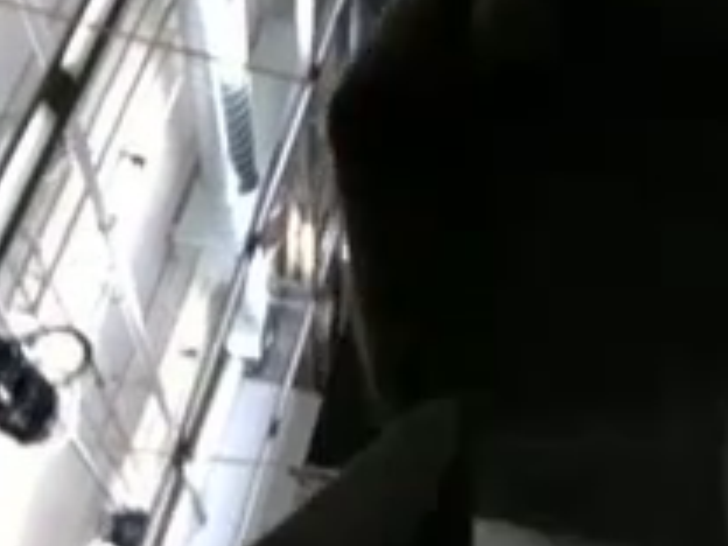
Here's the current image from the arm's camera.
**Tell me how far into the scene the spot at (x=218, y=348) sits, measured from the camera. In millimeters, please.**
Around 5453 millimeters.

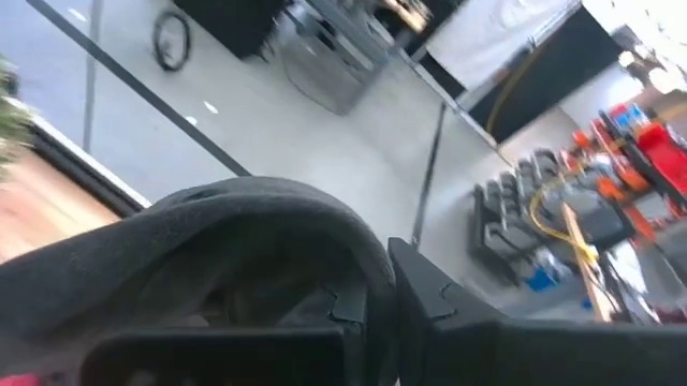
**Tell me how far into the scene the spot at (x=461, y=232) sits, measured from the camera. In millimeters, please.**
Around 2811 millimeters.

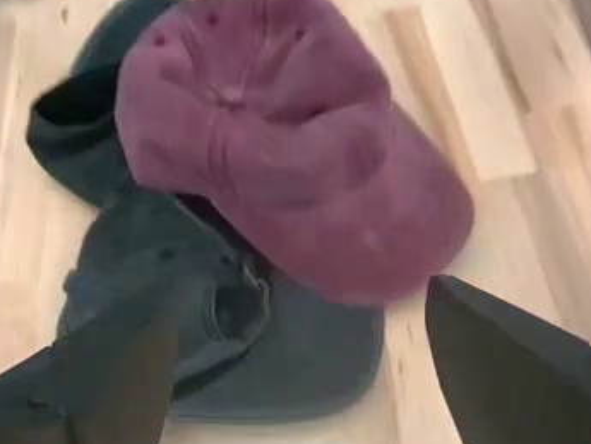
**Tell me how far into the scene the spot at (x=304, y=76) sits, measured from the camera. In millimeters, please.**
Around 371 millimeters.

